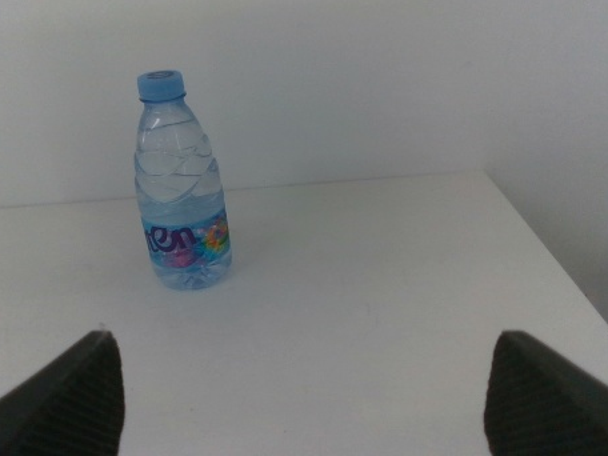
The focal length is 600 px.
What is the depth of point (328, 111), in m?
0.619
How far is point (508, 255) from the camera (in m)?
0.499
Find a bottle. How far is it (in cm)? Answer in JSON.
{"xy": [176, 178], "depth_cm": 44.0}
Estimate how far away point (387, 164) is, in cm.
64.8
